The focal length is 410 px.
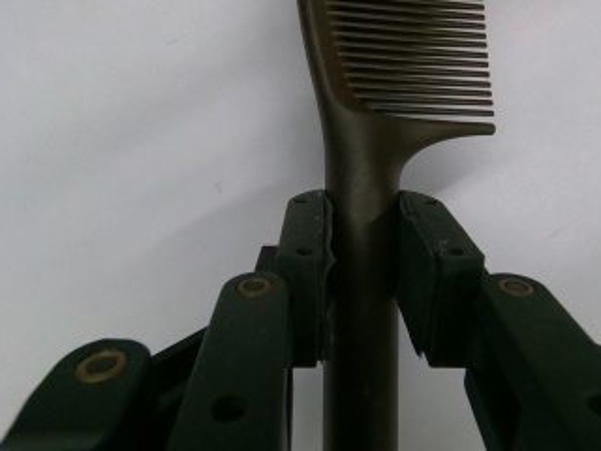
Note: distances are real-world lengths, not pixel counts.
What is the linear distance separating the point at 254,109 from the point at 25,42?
0.08 metres

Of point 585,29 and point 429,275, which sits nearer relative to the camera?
point 429,275

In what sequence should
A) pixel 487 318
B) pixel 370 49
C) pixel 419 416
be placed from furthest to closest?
pixel 419 416, pixel 370 49, pixel 487 318

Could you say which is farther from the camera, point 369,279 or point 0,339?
point 0,339

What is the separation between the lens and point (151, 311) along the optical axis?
0.13 metres

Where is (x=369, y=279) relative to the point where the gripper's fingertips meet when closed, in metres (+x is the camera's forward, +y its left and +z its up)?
(-0.020, 0.004, -0.010)

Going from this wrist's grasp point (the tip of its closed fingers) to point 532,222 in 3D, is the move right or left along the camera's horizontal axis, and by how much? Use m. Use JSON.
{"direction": "right", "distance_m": 0.055}

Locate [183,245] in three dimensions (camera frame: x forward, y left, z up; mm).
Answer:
(134, 37, -6)

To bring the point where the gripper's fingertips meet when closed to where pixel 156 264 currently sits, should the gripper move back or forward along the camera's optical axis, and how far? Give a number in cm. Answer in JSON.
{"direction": "forward", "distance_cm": 2.4}

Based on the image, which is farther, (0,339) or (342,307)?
(0,339)

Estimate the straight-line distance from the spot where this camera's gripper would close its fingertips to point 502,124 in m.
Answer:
0.06

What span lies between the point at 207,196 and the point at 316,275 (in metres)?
0.07

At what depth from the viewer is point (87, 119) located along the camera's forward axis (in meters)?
0.14

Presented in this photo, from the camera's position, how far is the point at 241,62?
0.441 ft

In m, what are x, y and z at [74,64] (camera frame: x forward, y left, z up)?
(0.139, 0.074, 0.052)

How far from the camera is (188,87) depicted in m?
0.14

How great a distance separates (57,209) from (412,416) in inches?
5.17

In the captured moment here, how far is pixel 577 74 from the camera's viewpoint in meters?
0.12

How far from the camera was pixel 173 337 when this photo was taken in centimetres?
13.3

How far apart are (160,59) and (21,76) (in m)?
0.05

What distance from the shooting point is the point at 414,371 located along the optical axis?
126 mm

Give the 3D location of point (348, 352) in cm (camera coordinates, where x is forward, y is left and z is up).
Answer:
(8.8, -1.1, -2.8)

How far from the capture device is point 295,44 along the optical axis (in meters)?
0.13

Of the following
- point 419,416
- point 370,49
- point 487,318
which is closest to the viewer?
point 487,318

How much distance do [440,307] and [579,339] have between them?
0.075 ft

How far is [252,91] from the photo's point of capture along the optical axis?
13.4 cm

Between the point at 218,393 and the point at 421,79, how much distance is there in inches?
3.00
